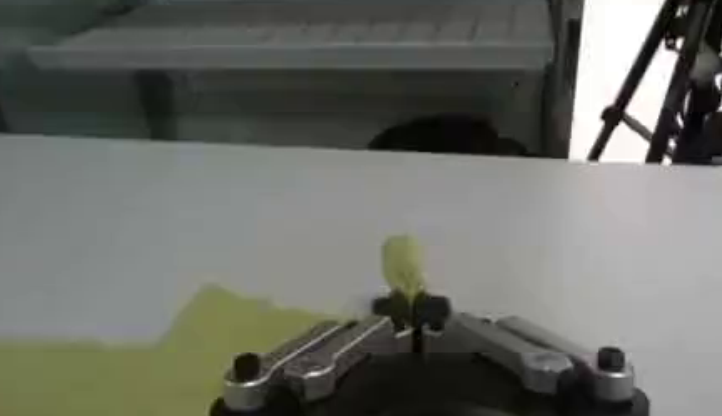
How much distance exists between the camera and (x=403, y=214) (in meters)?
0.309

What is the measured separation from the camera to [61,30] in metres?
1.090

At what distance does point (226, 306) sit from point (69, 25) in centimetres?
106.6

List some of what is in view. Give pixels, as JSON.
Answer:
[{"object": "small green tuft", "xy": [403, 264]}]

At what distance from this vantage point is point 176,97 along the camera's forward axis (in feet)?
4.464

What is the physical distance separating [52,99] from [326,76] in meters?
0.535

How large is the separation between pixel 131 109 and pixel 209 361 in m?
1.199

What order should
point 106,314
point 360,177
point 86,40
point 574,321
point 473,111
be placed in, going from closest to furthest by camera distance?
1. point 574,321
2. point 106,314
3. point 360,177
4. point 86,40
5. point 473,111

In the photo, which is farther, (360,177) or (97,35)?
(97,35)

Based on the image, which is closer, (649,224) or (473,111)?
(649,224)

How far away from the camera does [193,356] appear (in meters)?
0.235

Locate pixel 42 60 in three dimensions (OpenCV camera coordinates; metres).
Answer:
(-0.566, -0.263, 1.012)

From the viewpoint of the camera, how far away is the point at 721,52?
80.6 centimetres

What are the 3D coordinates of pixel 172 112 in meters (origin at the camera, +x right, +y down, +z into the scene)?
(-0.458, -0.234, 1.382)

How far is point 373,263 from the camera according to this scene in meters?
0.275

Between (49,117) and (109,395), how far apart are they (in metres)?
1.023

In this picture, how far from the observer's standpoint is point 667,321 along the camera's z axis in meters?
0.222

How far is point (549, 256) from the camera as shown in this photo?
26.4 cm
